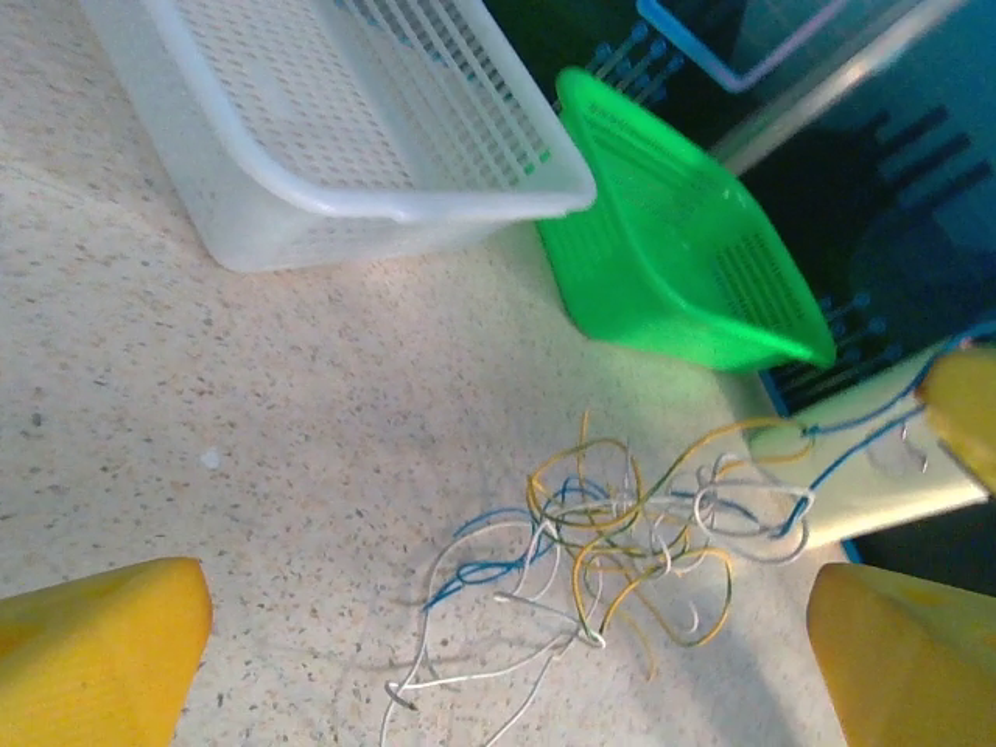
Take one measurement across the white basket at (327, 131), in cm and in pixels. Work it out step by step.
Real size ≈ 25.0 cm
Opposite edges: (150, 135), (565, 135)
Apparent size = 565 - 150 = 415 px
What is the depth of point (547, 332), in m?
0.48
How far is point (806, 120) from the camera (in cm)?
78.8
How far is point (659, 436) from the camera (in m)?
0.51
